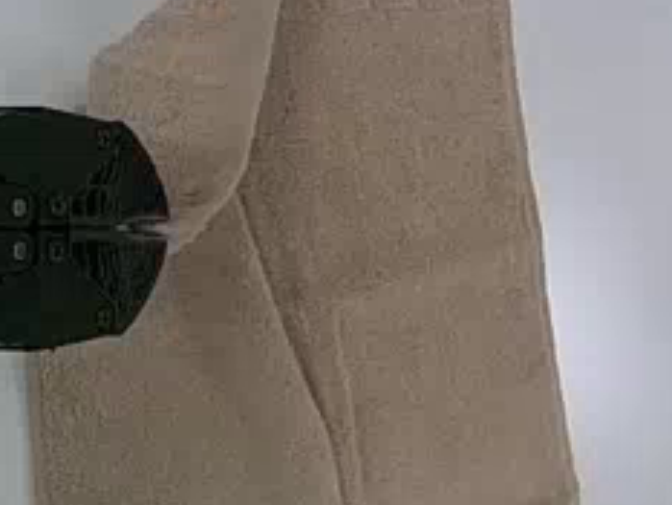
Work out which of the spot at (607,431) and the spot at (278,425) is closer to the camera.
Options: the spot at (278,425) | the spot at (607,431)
the spot at (278,425)
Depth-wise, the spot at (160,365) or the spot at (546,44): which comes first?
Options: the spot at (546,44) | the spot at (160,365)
the spot at (160,365)
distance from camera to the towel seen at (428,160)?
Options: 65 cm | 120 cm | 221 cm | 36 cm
36 cm
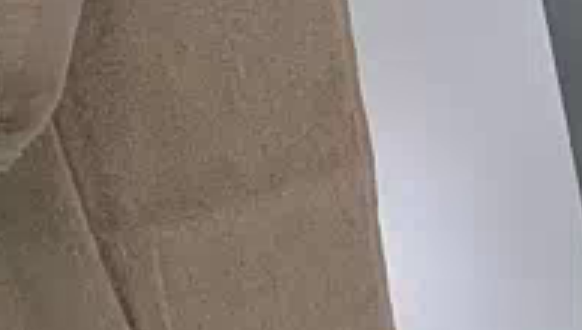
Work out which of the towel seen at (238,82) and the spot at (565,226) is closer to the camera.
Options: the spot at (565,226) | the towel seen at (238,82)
the towel seen at (238,82)
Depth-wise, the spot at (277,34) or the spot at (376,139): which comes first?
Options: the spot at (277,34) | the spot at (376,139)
the spot at (277,34)
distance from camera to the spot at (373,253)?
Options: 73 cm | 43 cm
43 cm
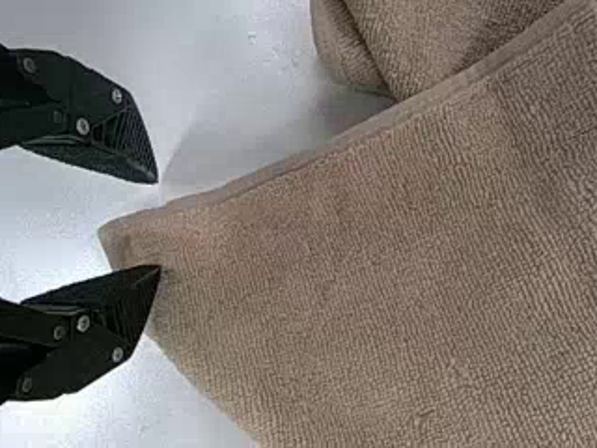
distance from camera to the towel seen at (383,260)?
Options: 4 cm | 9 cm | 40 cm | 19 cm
19 cm
